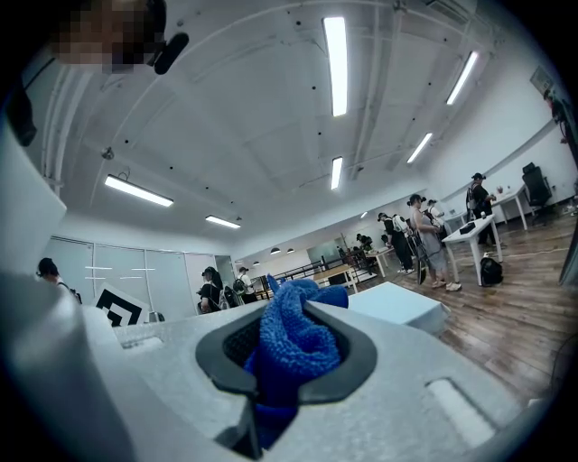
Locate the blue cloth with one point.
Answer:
(299,340)

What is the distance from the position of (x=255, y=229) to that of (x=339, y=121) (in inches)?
165.66

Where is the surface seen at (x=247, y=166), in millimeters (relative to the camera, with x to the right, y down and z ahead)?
(-1000, -1551, 2937)

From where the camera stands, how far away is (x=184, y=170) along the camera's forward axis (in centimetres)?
236.4

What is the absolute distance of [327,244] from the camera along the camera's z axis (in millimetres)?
5828

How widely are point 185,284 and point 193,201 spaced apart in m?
2.186

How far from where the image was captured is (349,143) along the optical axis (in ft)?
9.531

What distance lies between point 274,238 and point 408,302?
171.35 inches

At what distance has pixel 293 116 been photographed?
2.062 metres

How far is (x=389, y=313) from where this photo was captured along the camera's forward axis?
663 millimetres

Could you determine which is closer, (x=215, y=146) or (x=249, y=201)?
(x=215, y=146)

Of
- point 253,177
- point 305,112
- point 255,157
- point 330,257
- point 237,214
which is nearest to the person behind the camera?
point 305,112

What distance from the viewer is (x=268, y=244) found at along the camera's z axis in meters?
4.802

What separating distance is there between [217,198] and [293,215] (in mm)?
2513

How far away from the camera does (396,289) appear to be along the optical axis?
0.931m

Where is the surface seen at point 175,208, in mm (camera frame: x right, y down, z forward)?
(-3253, -665, 3156)

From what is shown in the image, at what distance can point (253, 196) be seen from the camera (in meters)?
4.120

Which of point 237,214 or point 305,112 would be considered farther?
point 237,214
